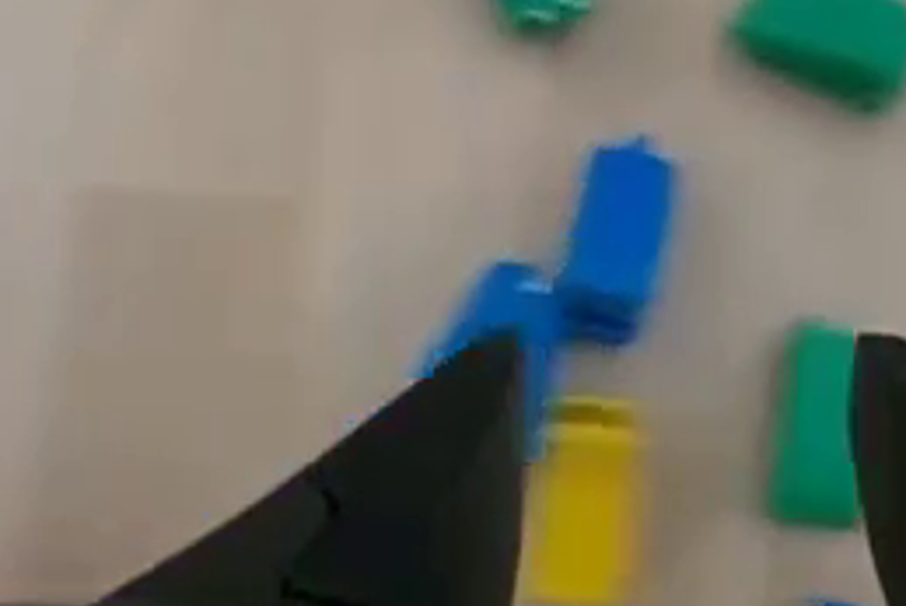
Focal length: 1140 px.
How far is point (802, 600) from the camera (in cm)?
21.9
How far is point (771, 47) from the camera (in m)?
0.236
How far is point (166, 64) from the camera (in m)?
0.236
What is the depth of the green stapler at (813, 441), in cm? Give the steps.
Actual span ≈ 3.8 cm
Endpoints: (813, 324), (813, 527)
Span in pixels = 527 − 324 = 203 px
Depth = focal length × actual span ÷ span in pixels = 1140 × 3.8 ÷ 203 = 21.3 cm
